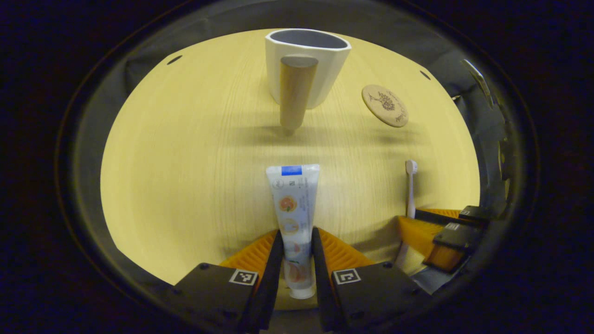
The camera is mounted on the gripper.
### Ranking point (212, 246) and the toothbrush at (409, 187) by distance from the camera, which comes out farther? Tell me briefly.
Looks like the toothbrush at (409, 187).

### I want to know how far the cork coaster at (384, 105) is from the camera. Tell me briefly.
It's roughly 18.8 cm from the lens.

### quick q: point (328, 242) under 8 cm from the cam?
no

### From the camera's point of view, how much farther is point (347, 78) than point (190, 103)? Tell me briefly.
The gap is 3.6 cm.

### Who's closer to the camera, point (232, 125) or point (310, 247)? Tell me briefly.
Point (310, 247).

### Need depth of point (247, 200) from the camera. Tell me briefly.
Close to 14.5 cm.

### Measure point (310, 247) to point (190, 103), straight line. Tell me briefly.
26.1 cm or so.

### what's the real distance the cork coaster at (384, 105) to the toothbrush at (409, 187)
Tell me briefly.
About 14.9 cm.

